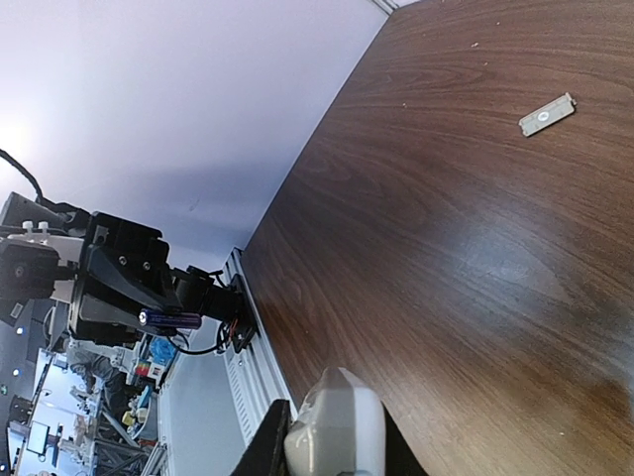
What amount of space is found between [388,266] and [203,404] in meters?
0.499

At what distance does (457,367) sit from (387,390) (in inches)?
2.96

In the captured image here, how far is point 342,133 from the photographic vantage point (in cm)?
59.5

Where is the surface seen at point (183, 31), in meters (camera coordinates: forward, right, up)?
(0.585, -0.295, 0.436)

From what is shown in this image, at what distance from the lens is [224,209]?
2.484 ft

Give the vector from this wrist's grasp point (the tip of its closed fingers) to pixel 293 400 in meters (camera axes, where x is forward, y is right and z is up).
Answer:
(0.298, -0.037, -0.153)

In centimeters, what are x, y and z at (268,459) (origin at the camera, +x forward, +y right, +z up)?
(6.1, -1.1, -4.8)

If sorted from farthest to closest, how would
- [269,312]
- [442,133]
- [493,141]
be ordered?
[269,312], [442,133], [493,141]

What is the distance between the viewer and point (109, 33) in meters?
0.523

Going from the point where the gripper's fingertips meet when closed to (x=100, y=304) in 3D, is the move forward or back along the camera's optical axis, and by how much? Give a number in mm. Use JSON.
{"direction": "forward", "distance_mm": 98}

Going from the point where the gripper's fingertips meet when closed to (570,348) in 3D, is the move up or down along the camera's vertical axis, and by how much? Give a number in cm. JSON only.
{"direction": "down", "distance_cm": 2.1}

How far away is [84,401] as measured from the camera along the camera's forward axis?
8.669ft

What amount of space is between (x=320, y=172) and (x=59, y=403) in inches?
160.26

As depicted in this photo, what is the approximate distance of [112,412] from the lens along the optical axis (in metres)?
2.702

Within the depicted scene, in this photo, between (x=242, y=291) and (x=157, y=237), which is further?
(x=242, y=291)

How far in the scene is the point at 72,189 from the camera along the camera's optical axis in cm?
60.4

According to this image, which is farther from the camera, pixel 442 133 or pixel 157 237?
pixel 442 133

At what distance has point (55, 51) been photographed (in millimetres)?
485

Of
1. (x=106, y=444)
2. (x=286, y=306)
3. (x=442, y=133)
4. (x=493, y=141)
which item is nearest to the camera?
(x=493, y=141)

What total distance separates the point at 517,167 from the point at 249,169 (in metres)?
0.595

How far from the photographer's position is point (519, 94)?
0.961ft

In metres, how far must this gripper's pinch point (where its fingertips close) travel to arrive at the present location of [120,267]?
0.174

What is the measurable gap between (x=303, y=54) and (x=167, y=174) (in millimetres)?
411

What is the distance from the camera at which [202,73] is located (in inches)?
25.02

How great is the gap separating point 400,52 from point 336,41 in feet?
0.774

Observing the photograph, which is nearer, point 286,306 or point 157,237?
point 157,237

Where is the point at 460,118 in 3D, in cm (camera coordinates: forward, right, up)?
(35.8, 16.3, 13.8)
